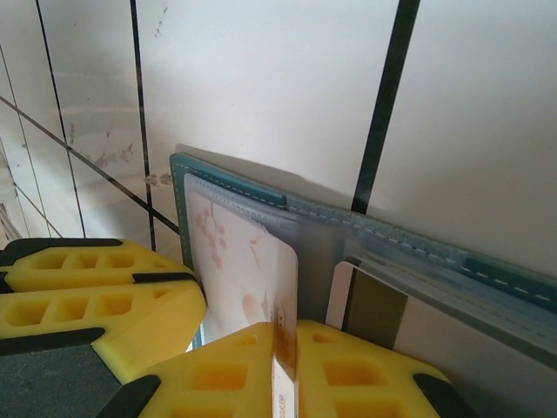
Okay, how far behind the surface at (433,324) does the surface at (232,288) sit?
[A] 4.5 cm
[B] 2.8 cm

[A]

In terms of depth, which comes first from the camera: the card holder at (409,239) or the blossom card at (234,261)?
[A] the card holder
[B] the blossom card

[A]

How much distance separates the camera from the surface at (425,322)?
[A] 26.2 cm
[B] 3.7 cm
[C] 13.7 cm
[D] 7.1 cm

[D]

